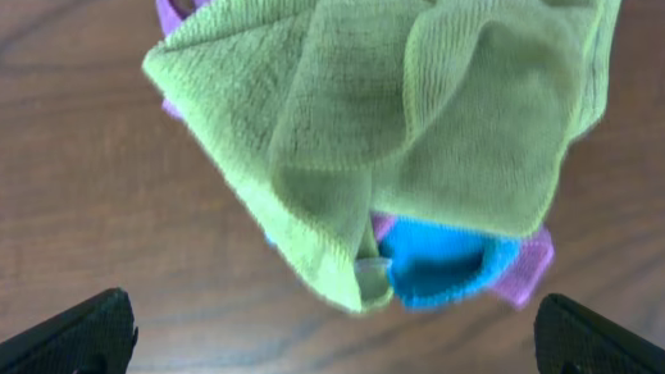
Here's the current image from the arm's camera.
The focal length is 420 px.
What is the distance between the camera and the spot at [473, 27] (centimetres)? 13.8 cm
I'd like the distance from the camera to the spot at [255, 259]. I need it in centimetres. 26.5 cm
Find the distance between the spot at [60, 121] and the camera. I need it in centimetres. 28.2 cm
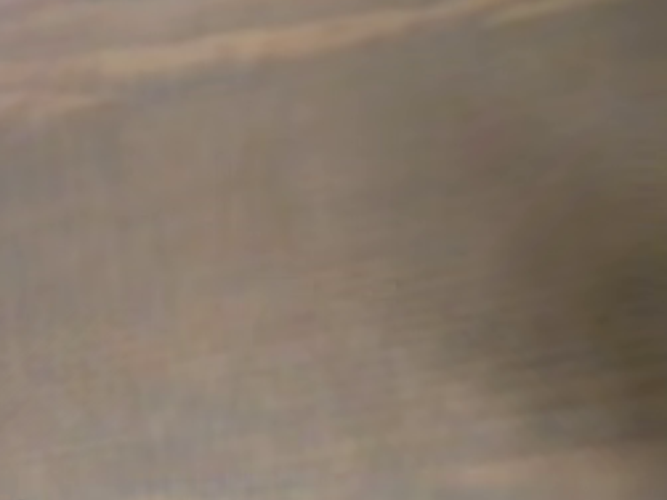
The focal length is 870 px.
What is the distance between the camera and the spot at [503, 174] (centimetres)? 29.7 cm
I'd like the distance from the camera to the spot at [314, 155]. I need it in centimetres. 31.7 cm
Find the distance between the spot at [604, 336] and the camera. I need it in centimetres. 26.8 cm
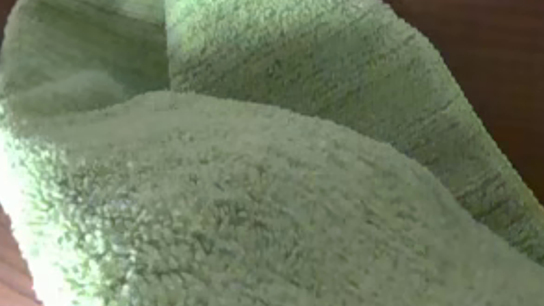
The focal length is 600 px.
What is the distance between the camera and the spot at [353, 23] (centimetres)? 20.2 cm
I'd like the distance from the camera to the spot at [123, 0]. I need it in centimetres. 24.3 cm
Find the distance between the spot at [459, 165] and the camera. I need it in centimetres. 20.4 cm
